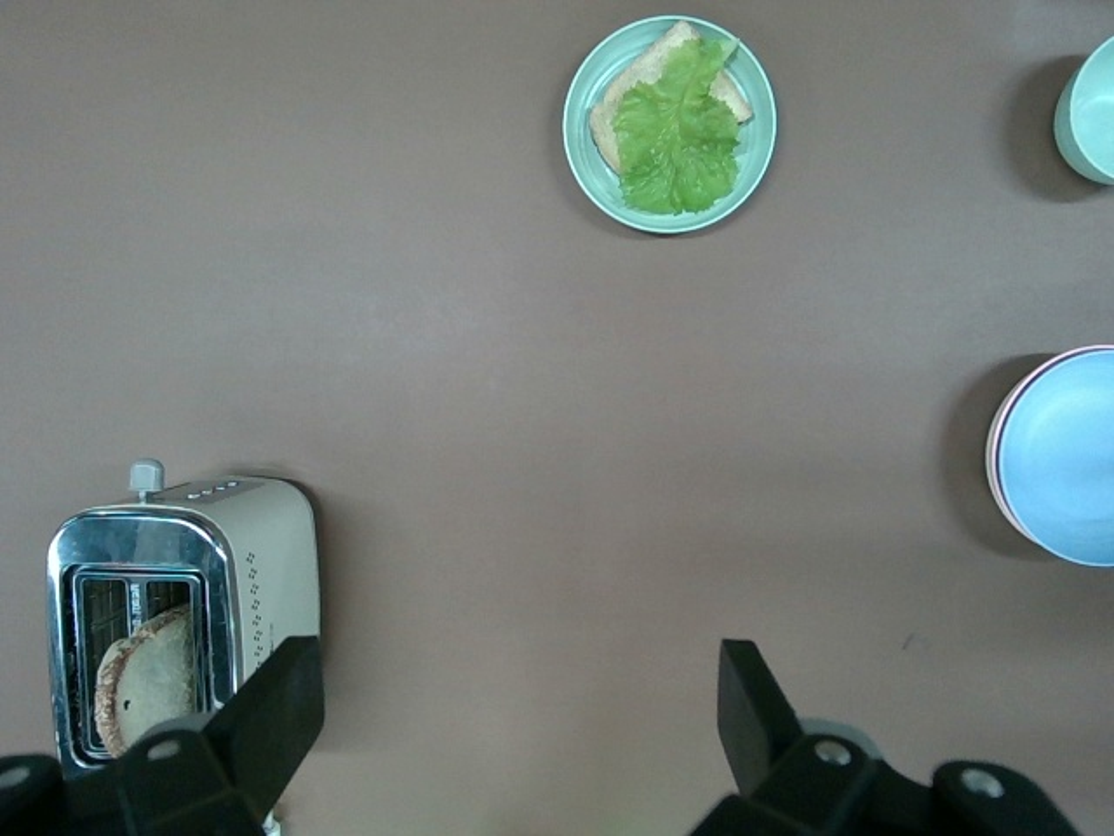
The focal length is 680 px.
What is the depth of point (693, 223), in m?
0.641
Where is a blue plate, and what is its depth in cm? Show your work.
Pixel: (1053, 443)
Edge pixels: (1053, 361), (1053, 551)
Span in the image = 551 - 361 = 190 px
Real span ≈ 17.7 cm
Depth = focal length × real span / span in the image = 680 × 17.7 / 190 = 63.3 cm
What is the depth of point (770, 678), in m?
0.131
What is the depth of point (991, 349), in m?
0.654
